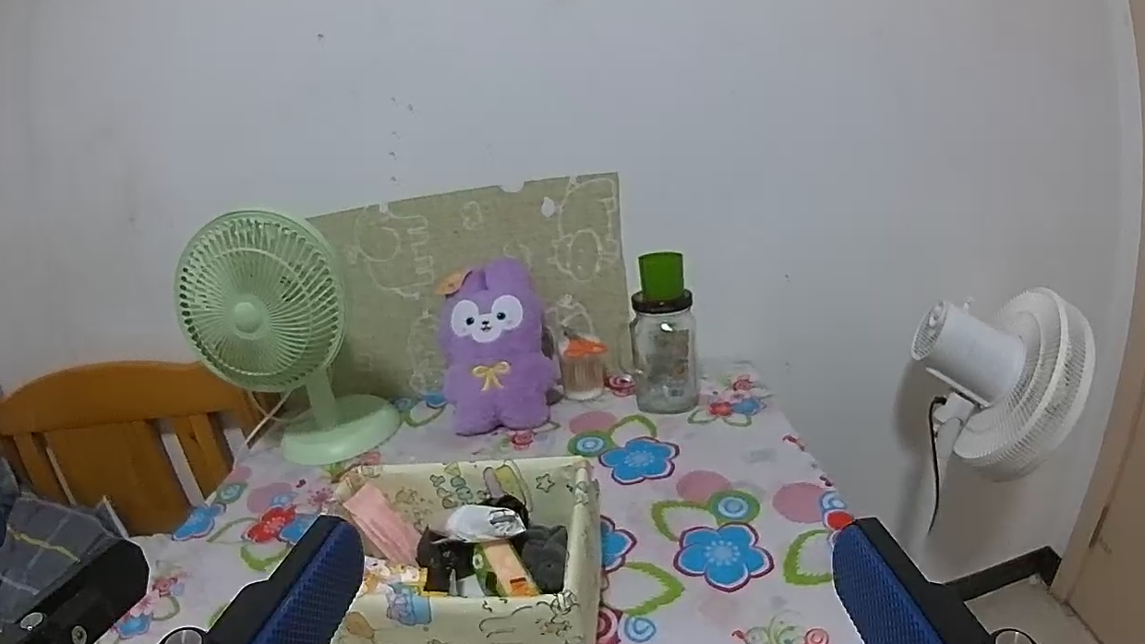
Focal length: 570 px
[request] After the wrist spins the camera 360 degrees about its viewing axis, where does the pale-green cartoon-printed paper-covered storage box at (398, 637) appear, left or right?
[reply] Left
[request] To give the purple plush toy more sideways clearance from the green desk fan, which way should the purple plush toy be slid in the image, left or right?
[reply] Right
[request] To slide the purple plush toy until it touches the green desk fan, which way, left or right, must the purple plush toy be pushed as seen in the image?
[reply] Left
